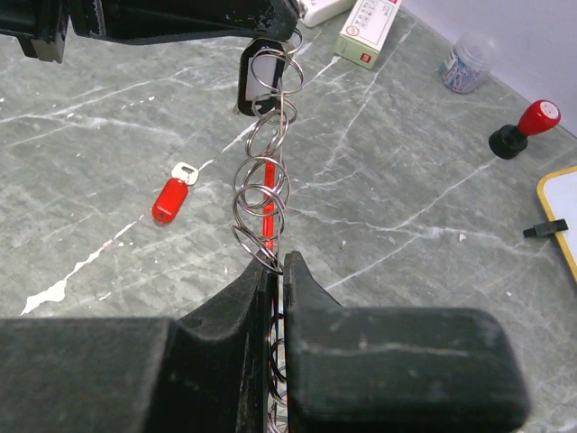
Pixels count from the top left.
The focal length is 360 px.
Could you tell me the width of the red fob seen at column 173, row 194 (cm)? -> 2.3 centimetres
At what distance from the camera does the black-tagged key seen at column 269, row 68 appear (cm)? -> 16.9 centimetres
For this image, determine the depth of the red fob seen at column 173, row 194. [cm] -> 34.2 centimetres
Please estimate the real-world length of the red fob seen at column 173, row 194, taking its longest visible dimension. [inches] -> 1.8 inches
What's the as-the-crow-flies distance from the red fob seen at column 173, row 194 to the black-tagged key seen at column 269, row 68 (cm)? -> 20.9 centimetres
